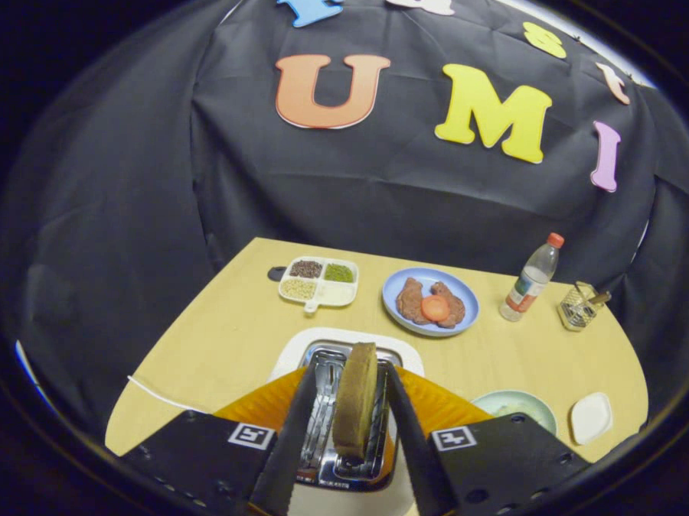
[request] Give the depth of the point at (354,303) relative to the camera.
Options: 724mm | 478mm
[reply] 478mm
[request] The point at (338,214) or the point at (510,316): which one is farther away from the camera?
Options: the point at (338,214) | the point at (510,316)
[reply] the point at (338,214)
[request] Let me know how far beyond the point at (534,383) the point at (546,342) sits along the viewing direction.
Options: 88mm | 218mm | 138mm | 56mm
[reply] 88mm
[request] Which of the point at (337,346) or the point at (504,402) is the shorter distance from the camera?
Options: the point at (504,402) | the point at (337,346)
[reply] the point at (337,346)
